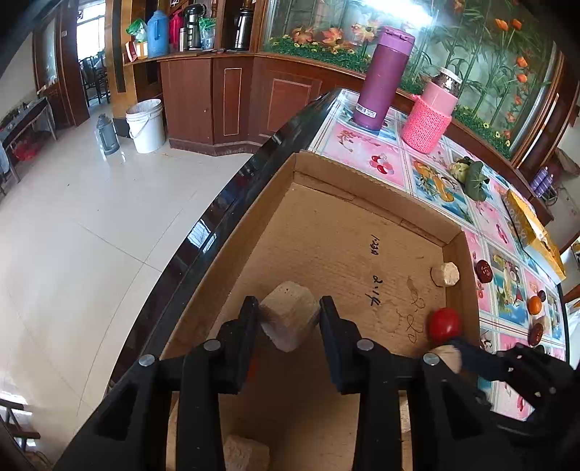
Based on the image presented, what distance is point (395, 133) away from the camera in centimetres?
39.3

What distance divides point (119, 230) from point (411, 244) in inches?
52.36

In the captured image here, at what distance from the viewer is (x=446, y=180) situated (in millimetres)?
326

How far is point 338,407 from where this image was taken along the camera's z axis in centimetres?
11.5

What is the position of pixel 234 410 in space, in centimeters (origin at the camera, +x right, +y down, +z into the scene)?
(-3.3, 10.3, 10.6)

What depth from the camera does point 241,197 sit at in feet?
0.712

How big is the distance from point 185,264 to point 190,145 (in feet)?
5.044

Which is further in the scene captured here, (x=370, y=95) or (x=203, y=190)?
(x=203, y=190)

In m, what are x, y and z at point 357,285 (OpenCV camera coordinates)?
(0.055, 0.033, 0.171)

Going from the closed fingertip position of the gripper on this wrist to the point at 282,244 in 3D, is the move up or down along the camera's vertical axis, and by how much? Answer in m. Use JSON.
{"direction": "up", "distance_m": 0.034}

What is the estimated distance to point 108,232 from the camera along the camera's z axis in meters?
0.960

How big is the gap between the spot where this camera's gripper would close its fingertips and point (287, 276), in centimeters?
3.8

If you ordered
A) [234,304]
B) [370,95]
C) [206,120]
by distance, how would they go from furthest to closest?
1. [206,120]
2. [370,95]
3. [234,304]

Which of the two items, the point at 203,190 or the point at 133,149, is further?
the point at 133,149

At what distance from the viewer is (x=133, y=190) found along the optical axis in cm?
115.5

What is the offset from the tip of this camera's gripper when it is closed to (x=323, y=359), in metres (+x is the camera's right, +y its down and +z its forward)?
(0.023, 0.043, 0.003)

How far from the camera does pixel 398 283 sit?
7.04 inches

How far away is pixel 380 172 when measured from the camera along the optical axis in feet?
0.929

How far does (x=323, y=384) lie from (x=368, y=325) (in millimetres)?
56

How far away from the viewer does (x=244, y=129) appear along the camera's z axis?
4.427 ft

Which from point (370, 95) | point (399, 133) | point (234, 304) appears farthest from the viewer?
point (399, 133)

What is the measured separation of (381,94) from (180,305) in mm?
434

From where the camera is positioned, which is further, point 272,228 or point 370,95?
point 370,95

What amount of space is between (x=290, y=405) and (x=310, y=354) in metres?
0.038

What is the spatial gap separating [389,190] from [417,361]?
17.5 cm

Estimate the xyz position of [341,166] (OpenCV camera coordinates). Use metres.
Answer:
(0.051, -0.076, 0.204)

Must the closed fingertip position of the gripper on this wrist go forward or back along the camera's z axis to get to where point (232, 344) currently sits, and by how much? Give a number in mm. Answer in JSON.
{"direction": "back", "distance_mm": 50}
